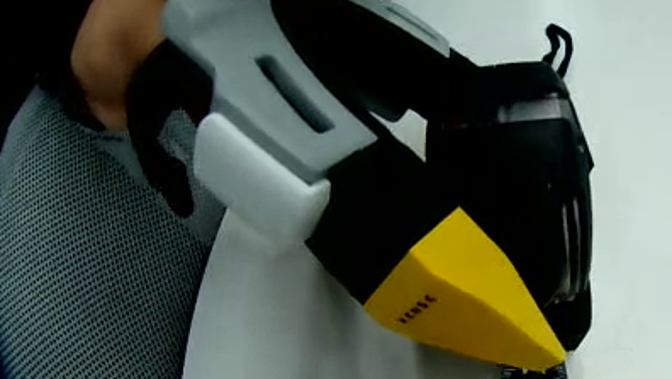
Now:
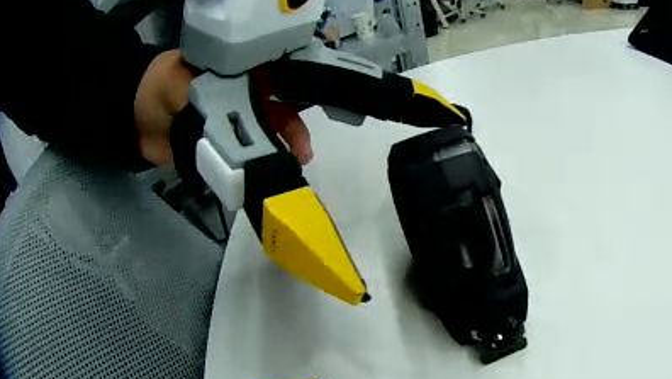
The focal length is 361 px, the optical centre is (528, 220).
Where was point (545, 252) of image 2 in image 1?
[622, 252]
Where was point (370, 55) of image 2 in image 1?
out of view
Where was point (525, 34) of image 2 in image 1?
out of view
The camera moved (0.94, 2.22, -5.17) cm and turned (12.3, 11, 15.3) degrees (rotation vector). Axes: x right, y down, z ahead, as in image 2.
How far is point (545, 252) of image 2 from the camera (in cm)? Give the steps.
Match in image 1: (622, 252)
Lens distortion: small
Corrected for the turn = (622, 252) rotated by (-12.3, -11, -15.3) degrees = (569, 312)
Parallax in y = 312 - 252 = 60 px
Pixels from centre = 312 - 220 = 92 px
Depth = (focal length * move down - pixels from centre * move ahead) / parallax = (361 * 2.22 - 92 * (-5.17)) / 60 = (801.42 - (-475.64)) / 60 = 1277.06 / 60 = 21.3 cm
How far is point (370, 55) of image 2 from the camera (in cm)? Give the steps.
Match in image 1: out of view, so can't triangulate
Depth by eye: about 86.1 cm
